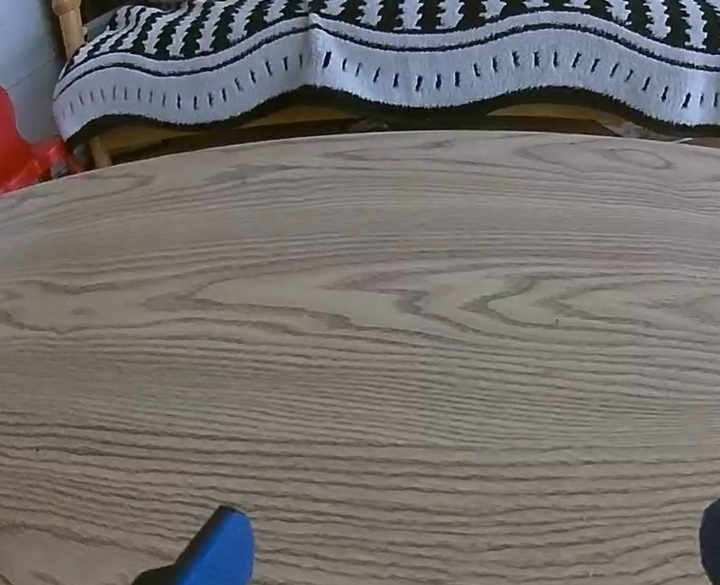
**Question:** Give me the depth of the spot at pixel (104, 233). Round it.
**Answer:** Depth: 40 cm.

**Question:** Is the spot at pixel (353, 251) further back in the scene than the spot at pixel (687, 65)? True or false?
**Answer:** false

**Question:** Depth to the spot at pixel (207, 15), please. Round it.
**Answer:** The spot at pixel (207, 15) sits about 91 cm away.

